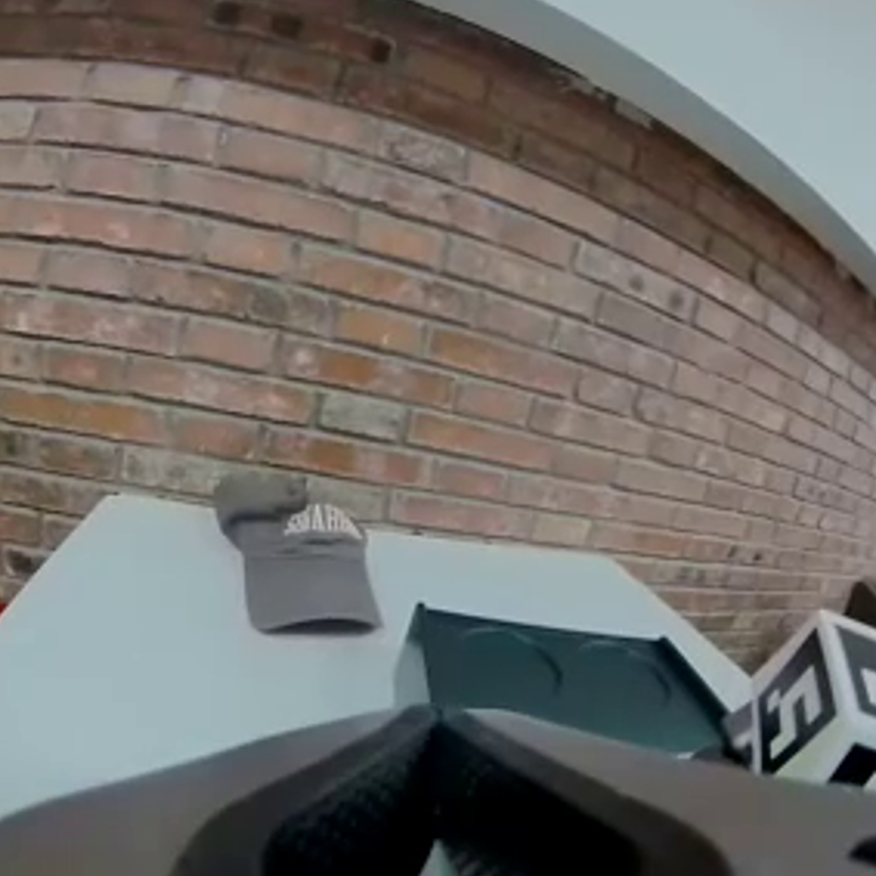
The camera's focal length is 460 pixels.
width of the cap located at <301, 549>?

~12.1 centimeters.

